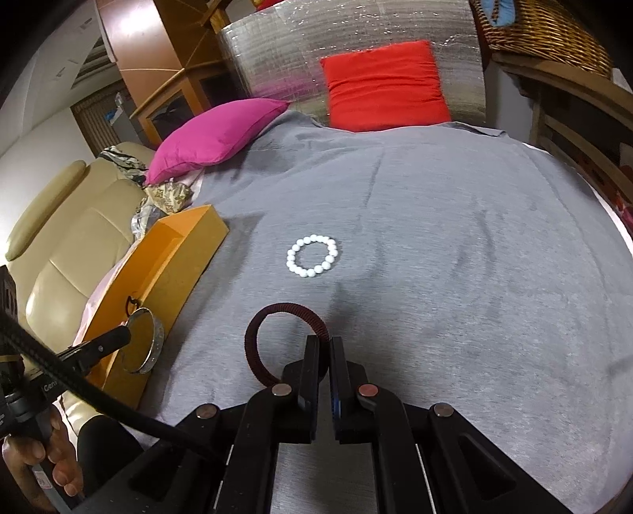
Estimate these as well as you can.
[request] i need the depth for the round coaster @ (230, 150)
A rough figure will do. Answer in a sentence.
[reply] This image doesn't seem to have a round coaster in it.
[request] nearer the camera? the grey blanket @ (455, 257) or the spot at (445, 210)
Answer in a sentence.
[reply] Comparing how far the grey blanket @ (455, 257) and the spot at (445, 210) are from the camera, the nearer is the grey blanket @ (455, 257).
